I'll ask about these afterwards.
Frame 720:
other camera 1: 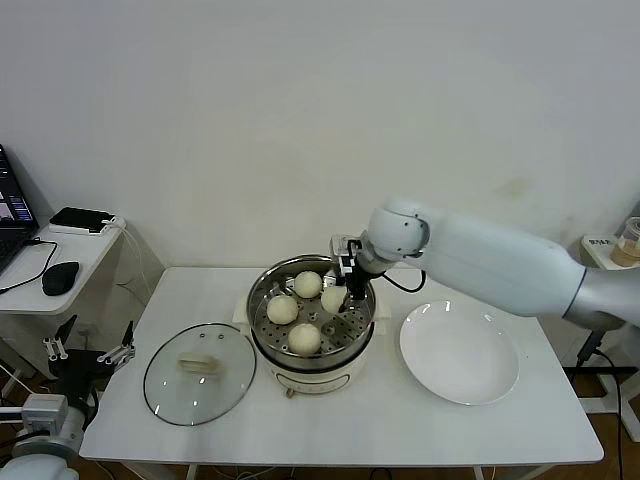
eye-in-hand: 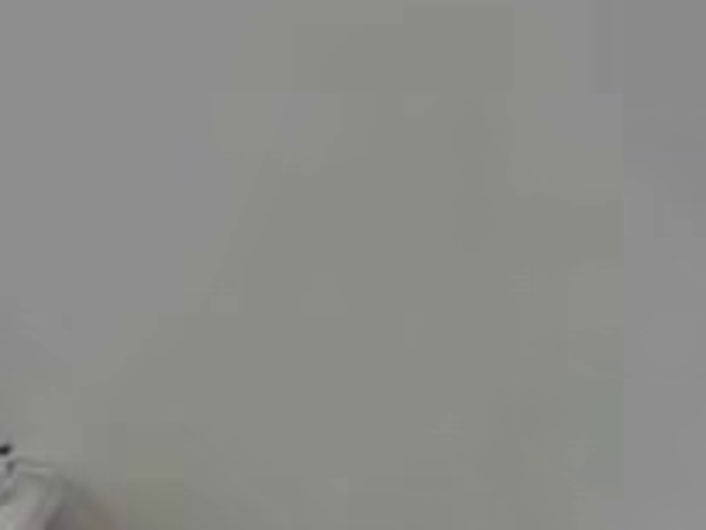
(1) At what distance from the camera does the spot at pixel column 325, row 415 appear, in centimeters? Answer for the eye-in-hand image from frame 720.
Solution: 68.6cm.
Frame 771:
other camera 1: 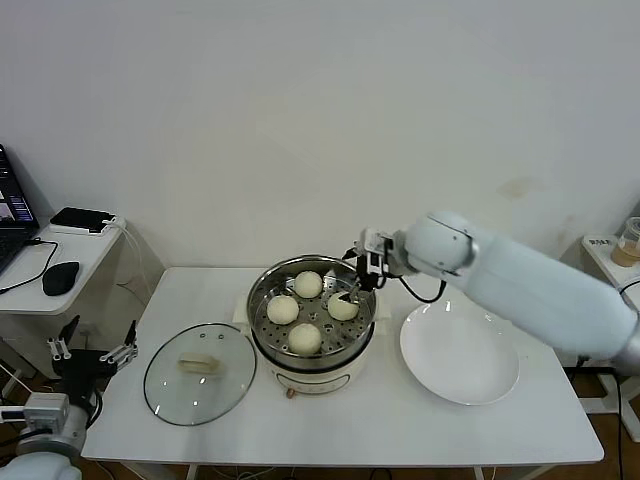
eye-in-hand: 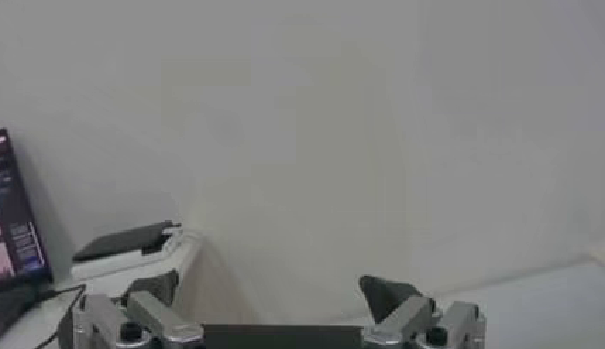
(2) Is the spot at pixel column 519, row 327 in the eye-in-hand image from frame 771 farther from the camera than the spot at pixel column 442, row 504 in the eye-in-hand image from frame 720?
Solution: No.
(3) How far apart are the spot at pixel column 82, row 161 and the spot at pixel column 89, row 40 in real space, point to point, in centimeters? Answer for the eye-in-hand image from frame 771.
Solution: 18.4cm.
